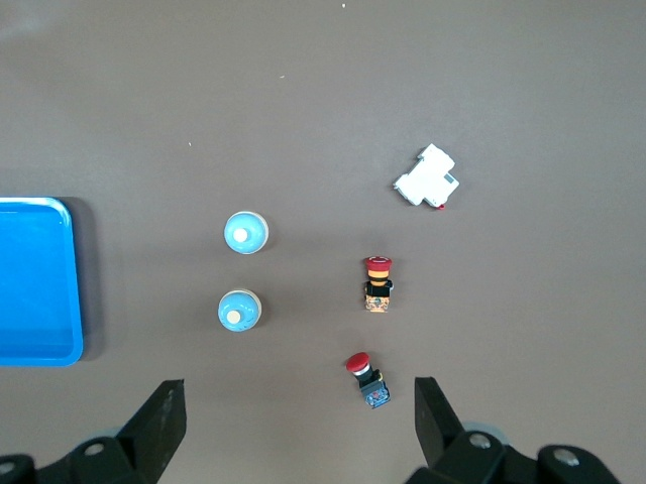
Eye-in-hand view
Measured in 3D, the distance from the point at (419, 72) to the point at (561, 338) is 445 millimeters.
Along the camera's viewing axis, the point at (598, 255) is 563 millimeters out.
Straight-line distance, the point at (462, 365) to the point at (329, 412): 221 millimeters.
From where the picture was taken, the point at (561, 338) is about 582 millimeters away.
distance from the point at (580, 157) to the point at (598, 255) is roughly 144 millimeters
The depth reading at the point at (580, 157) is 548 millimeters.
